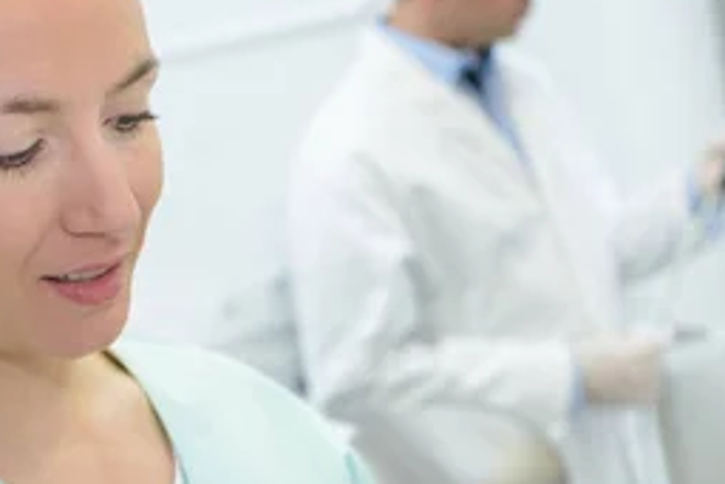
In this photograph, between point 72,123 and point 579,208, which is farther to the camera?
point 579,208

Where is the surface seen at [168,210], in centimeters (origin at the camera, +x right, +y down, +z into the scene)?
(-31, -5, 271)

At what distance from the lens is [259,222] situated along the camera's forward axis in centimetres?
282

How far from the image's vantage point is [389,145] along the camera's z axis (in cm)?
229

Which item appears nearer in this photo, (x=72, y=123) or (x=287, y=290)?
(x=72, y=123)

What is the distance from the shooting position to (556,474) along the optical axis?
1550 millimetres

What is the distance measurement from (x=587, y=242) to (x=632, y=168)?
0.62m

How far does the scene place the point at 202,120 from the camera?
2760mm

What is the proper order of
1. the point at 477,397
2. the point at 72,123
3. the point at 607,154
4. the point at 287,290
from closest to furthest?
the point at 72,123 → the point at 477,397 → the point at 287,290 → the point at 607,154

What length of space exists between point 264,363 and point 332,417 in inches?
15.0

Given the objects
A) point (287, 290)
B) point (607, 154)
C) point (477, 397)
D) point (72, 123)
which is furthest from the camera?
point (607, 154)

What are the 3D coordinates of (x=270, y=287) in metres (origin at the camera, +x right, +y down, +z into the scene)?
(-0.14, 0.07, 2.58)

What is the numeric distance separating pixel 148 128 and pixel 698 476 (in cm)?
222

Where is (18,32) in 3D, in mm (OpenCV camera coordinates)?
(-172, -104, 845)

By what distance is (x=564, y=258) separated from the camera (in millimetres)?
2406

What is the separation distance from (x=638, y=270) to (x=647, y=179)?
391 mm

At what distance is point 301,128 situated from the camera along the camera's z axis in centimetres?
290

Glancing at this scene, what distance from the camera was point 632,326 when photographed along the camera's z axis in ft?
9.62

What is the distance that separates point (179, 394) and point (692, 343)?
194cm

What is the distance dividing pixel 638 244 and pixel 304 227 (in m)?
0.61

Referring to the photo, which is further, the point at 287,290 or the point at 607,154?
the point at 607,154

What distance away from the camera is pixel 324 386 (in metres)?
2.24

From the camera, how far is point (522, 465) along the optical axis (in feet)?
5.03
